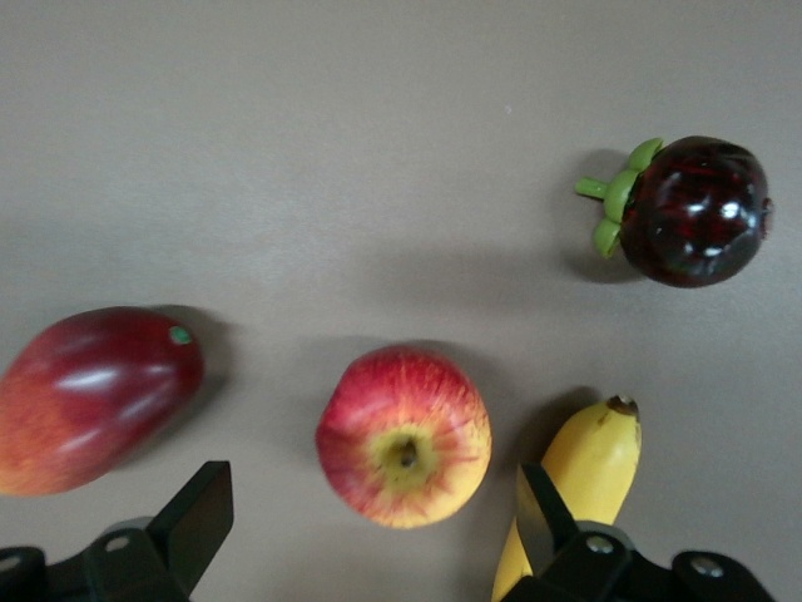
**What is the lateral distance, with direction, from the gripper tips to the red mango near (94, 395) in inches? Round it. Just the number. Positive means right.**
-5

**Give the fingertip-relative position of the apple near (404, 434), gripper frame. (in inches) Round it. Just the number. Positive means right and down and forward.**
(0, 0, 1)

**In which lateral direction, left or right, does the banana near (579, 482) sit relative to the gripper?**
right

**Please tell me how far I should go up or down in the gripper frame to center on the red mango near (94, 395). (in inches) Round it. Just the number. Positive means down.**
-1

**What's the distance to the red mango near (94, 395) from the camera position in inches? Round it. Just the number.**
8

